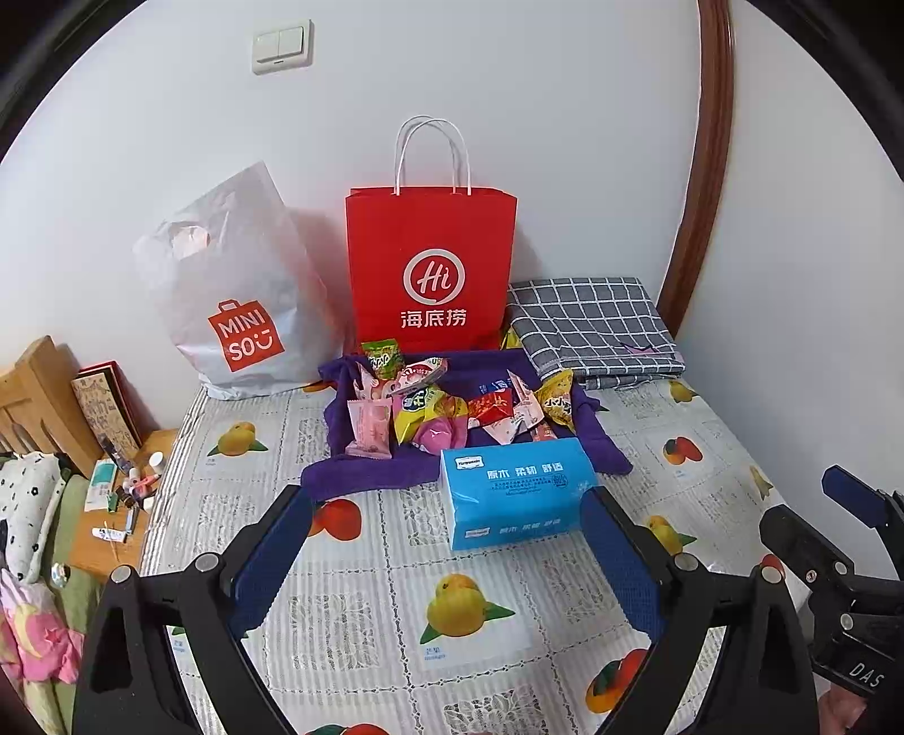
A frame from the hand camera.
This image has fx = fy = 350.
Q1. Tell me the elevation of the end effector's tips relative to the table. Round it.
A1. 21 cm

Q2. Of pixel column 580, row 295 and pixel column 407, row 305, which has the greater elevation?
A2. pixel column 407, row 305

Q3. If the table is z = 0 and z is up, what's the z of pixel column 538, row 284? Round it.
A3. 10 cm

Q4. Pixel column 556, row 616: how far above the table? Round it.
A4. 0 cm

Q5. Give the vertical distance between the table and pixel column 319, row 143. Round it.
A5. 35 cm

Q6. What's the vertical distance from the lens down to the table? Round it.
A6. 32 cm

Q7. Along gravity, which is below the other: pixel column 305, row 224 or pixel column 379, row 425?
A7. pixel column 379, row 425

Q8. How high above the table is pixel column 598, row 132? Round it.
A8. 41 cm

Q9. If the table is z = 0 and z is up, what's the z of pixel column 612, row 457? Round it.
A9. 2 cm

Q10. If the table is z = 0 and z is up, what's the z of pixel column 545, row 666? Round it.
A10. 0 cm

